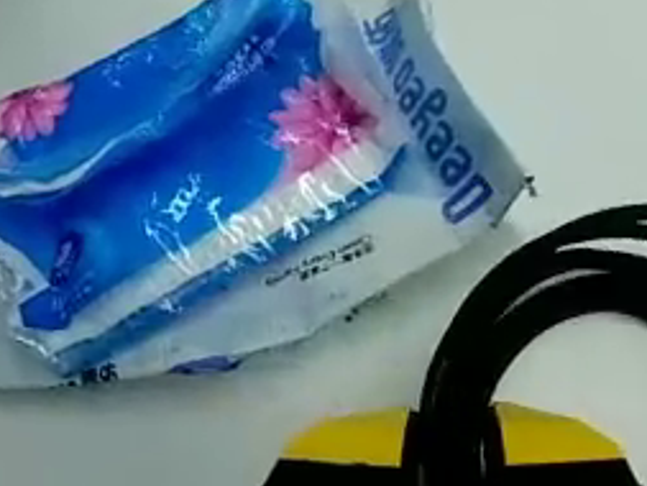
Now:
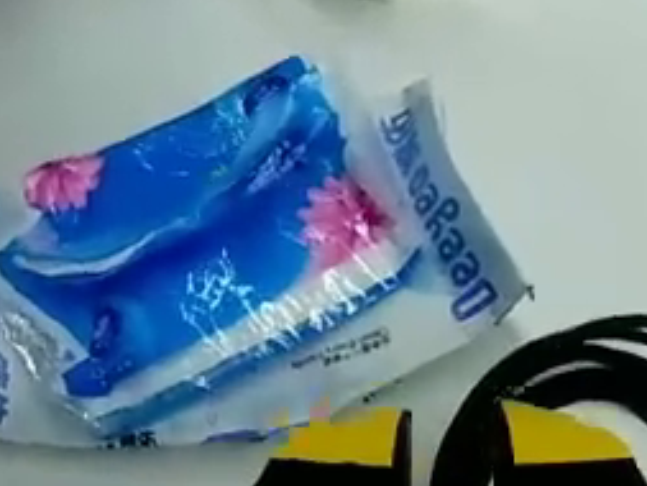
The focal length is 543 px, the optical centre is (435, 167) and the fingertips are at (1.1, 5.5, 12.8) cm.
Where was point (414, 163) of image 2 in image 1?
[398, 59]
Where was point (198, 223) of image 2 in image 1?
[161, 129]
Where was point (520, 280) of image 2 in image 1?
[518, 172]
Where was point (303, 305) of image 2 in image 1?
[276, 214]
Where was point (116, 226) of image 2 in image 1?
[77, 142]
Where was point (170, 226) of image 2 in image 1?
[131, 133]
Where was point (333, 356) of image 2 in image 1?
[311, 269]
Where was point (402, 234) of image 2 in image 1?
[386, 133]
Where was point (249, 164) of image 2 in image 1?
[215, 62]
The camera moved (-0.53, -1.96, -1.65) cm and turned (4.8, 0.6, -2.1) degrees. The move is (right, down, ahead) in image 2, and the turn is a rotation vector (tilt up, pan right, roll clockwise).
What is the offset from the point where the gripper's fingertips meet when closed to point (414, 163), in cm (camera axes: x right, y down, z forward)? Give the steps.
Same point in image 1: (398, 59)
Lens distortion: small
Corrected for the turn = (398, 59) rotated by (-4.8, -0.6, 2.1) degrees = (396, 104)
Parallax in y = 104 - 163 = -59 px
Pixels from centre = 104 - 167 = -63 px
Depth = (focal length * move down - pixels from centre * move ahead) / parallax = (543 * (-1.96) - (-63) * (-1.65)) / (-59) = (-1064.28 - 103.95) / (-59) = -1168.23 / (-59) = 19.8 cm
Right of the camera = (x - centre x) * depth / focal length = (414 - 435) * 19.8 / 543 = -0.8 cm
Down from the camera = (y - centre y) * depth / focal length = (163 - 167) * 19.8 / 543 = -0.1 cm
From the fingertips = (right, down, depth) - fingertips = (-0.8, -0.1, 19.8) - (1.1, 5.5, 12.8) = (-1.9, -5.6, 7.0) cm
Between the fingers? no
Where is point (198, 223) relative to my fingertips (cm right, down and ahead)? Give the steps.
Same point in image 1: (161, 129)
Lens distortion: too large to triangulate
Estimated depth ~ 15.6 cm
Right of the camera ~ -7.4 cm
Down from the camera ~ 1.7 cm
From the fingertips = (right, down, depth) - fingertips = (-7.4, 1.7, 15.6) - (1.1, 5.5, 12.8) = (-8.5, -3.8, 2.8) cm
Between the fingers? no
